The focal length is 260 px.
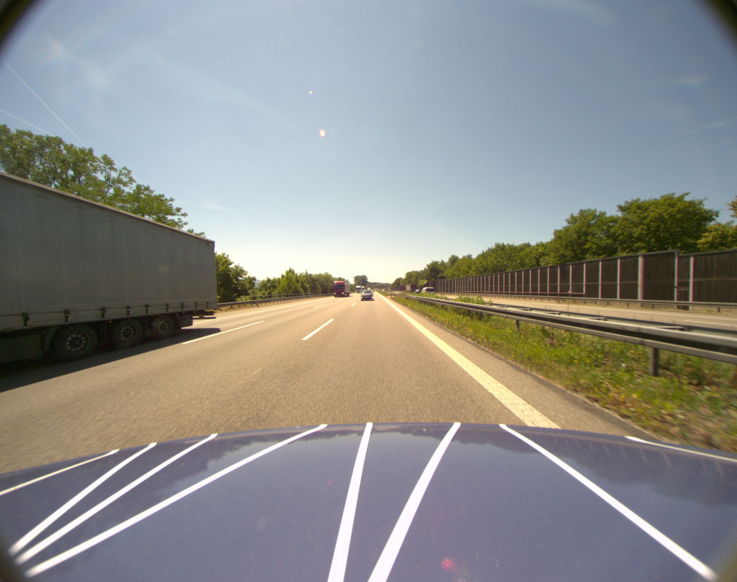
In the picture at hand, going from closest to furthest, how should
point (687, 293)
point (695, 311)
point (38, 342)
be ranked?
point (38, 342) → point (695, 311) → point (687, 293)

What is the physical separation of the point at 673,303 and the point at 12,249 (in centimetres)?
3324

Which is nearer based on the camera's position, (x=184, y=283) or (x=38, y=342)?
(x=38, y=342)

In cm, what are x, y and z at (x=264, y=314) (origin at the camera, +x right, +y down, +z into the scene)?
(-786, 155, 1925)

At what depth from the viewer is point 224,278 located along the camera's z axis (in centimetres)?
3076

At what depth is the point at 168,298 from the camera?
9.15 meters

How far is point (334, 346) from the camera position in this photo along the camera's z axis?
25.4ft

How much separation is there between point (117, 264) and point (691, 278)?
3451 cm

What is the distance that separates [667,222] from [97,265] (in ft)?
152

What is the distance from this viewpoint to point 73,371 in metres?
5.91

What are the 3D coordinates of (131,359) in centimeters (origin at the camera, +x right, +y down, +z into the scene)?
(-624, 173, 677)

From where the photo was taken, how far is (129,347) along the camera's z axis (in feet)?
25.1

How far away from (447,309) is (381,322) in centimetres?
454

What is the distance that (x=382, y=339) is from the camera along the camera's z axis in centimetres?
850

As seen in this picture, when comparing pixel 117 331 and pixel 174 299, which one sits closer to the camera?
pixel 117 331

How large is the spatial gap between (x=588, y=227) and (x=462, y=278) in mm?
39460

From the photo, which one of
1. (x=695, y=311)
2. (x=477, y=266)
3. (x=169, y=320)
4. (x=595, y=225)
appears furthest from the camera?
(x=477, y=266)

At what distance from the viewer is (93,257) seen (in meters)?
6.76

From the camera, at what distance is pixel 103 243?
7.00 meters

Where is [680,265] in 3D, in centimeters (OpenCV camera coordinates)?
(2490, -227, 2077)

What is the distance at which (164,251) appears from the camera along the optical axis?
9.05m

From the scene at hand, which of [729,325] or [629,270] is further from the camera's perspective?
[629,270]

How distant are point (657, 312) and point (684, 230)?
15240 millimetres
